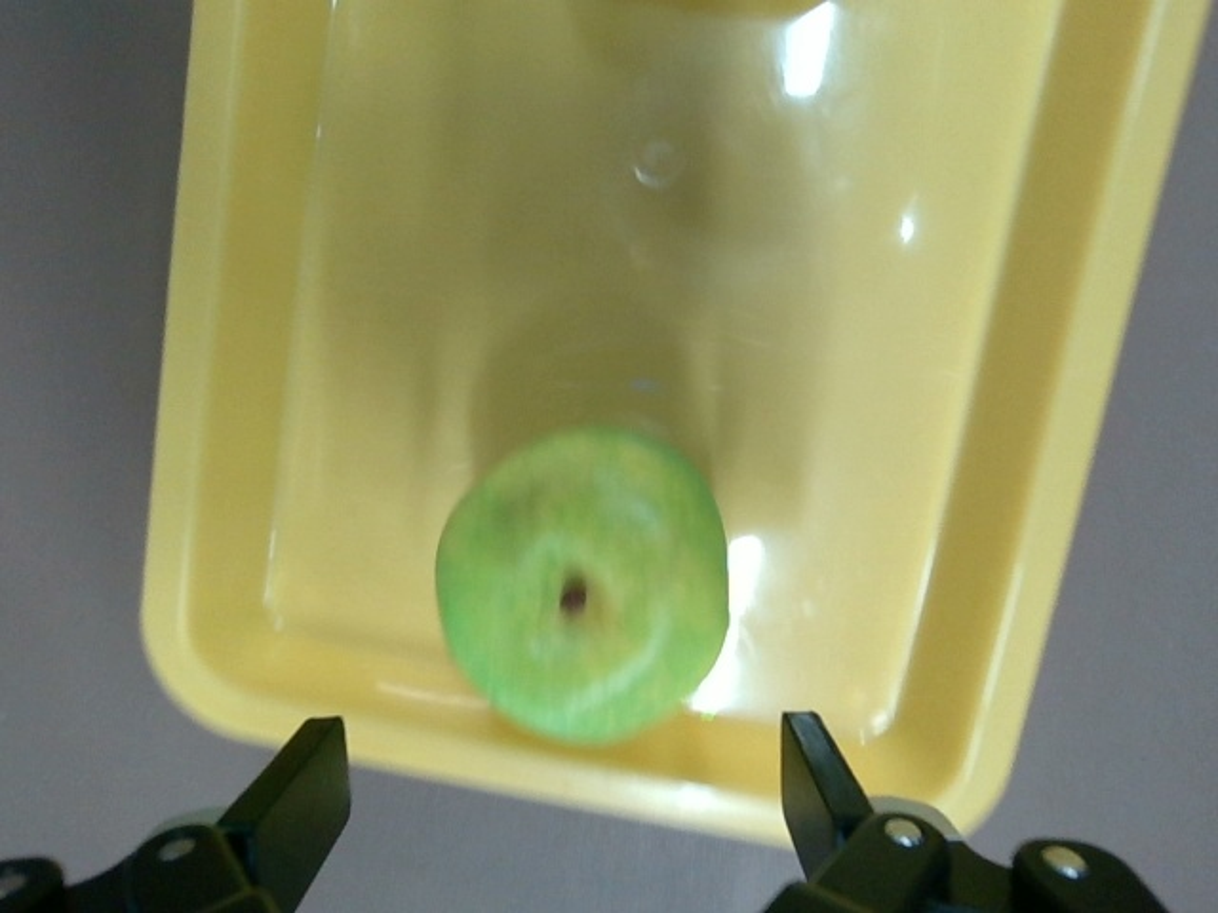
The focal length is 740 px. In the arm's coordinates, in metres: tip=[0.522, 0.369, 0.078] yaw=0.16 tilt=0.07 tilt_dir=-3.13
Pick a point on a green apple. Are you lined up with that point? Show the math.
Green apple: at (585, 584)
Spot straight below the gripper: (570, 706)
Error right in the picture ≈ 0.004 m
Error up in the picture ≈ 0.030 m
Picture right, in the arm's axes = (cos(yaw), sin(yaw)) = (cos(0.16), sin(0.16)) = (0.987, 0.159)
Picture up, in the arm's axes = (-sin(yaw), cos(yaw)) = (-0.159, 0.987)
Move = error right × picture right + error up × picture up = 0.004 × (0.987, 0.159) + 0.030 × (-0.159, 0.987) = (-0.001, 0.030) m
Target = tip + move = (0.522, 0.369) + (-0.001, 0.030) = (0.521, 0.399) m
Distance to move = √((-0.001)² + 0.030²) = 0.030 m
Lined up (within 0.02 m)? 0.030 ≥ 0.02, so no
